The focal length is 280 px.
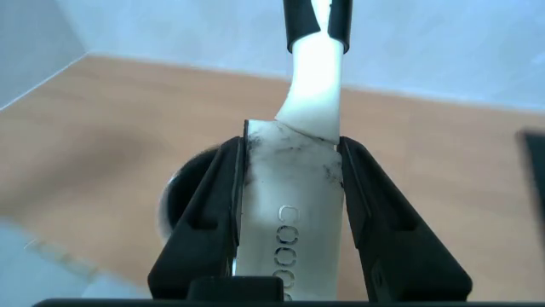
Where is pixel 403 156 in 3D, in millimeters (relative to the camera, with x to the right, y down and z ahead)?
(253, 7, 524)

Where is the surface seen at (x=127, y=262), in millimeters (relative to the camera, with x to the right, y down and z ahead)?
(-237, 182, 456)

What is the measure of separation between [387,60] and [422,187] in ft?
0.98

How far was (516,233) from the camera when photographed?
40.2cm

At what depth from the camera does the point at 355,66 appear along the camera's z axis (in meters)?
0.65

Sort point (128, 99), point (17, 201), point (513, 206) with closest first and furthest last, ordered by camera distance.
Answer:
point (513, 206) → point (17, 201) → point (128, 99)

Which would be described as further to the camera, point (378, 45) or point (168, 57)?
point (168, 57)

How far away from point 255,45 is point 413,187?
507mm

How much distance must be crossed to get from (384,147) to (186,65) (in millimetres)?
649

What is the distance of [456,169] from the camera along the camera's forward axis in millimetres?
490

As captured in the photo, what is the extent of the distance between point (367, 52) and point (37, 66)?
97.4cm

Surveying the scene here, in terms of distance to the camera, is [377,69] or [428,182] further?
[377,69]

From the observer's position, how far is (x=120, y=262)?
45.7 centimetres

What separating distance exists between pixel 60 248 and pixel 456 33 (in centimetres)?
83.8

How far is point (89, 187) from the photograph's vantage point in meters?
0.58

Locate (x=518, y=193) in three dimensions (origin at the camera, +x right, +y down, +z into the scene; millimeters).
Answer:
(403, 66, 443)

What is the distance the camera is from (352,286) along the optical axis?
0.38 m

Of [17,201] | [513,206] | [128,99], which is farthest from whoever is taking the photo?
[128,99]

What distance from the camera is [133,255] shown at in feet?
1.52

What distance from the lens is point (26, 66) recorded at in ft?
2.73

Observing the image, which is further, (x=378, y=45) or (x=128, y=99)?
(x=128, y=99)

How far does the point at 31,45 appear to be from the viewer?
0.83m

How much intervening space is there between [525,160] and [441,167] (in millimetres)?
143
